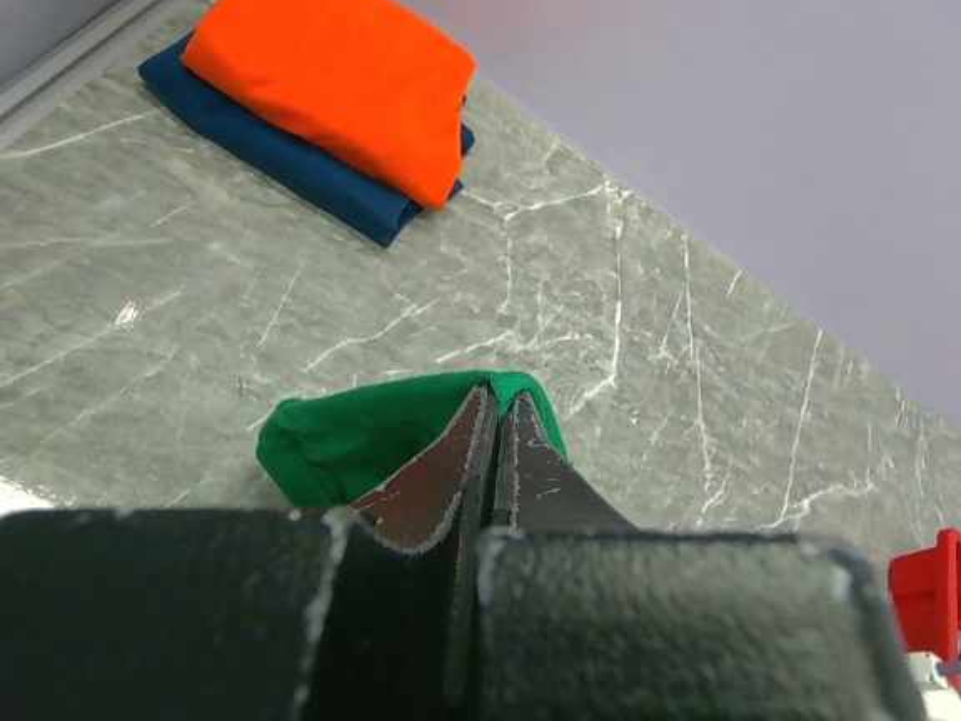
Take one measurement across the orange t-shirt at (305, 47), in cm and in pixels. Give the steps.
True size ≈ 19.8 cm
Edge pixels: (219, 0), (459, 131)
Size in pixels = √((459 − 219)² + (131 − 0)²) = 273 px
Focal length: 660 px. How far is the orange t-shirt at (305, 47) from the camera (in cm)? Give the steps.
Depth = focal length × true size ÷ size in pixels = 660 × 19.8 ÷ 273 = 47.9 cm
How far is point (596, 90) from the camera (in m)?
0.69
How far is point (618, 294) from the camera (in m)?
0.66
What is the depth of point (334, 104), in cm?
48.0
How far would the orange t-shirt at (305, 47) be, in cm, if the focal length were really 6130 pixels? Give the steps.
Depth = focal length × true size ÷ size in pixels = 6130 × 19.8 ÷ 273 = 444.6 cm
